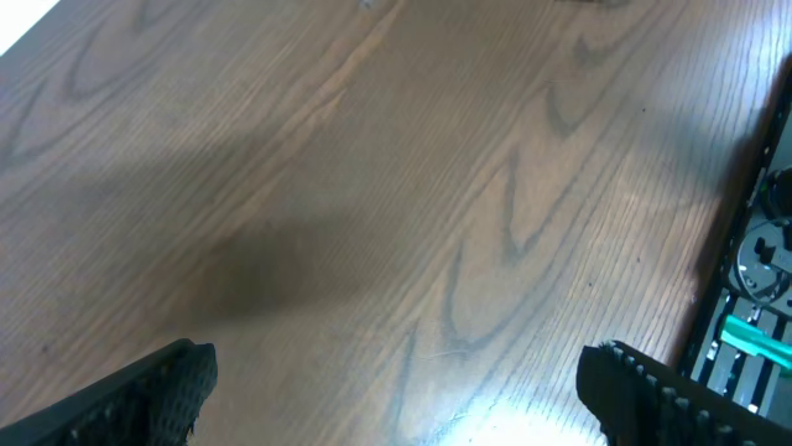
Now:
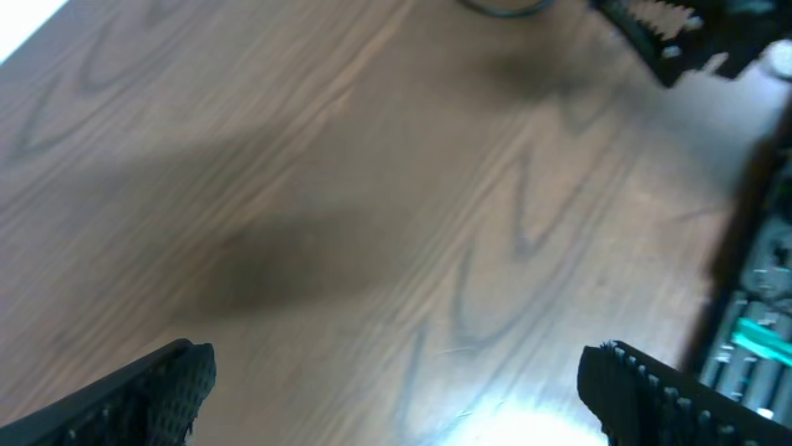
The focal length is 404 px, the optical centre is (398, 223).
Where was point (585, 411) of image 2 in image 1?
[580, 412]
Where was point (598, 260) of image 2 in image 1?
[587, 261]
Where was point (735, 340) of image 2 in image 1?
[721, 337]
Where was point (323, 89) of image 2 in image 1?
[312, 94]
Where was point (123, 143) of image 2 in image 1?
[110, 150]
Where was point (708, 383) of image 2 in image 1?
[698, 380]
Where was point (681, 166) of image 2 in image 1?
[667, 167]
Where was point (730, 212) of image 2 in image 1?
[715, 212]
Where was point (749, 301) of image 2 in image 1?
[733, 298]
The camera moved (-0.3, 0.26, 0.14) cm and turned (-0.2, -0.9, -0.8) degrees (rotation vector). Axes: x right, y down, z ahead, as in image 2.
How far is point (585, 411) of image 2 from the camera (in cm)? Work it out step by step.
Match in image 1: (580, 412)
Lens distortion: small
Corrected for the turn = (580, 412) rotated by (0.2, 0.9, 0.8) degrees = (585, 414)
Shift in y = 414 − 411 = 3 px, too small to triangulate
Depth by eye ≈ 32.6 cm
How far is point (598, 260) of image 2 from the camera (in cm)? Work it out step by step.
Match in image 1: (587, 261)
Lens distortion: small
Corrected for the turn = (587, 261) rotated by (0.2, 0.9, 0.8) degrees = (594, 263)
Shift in x = 594 − 598 = -4 px, too small to triangulate
Depth by eye ≈ 36.1 cm
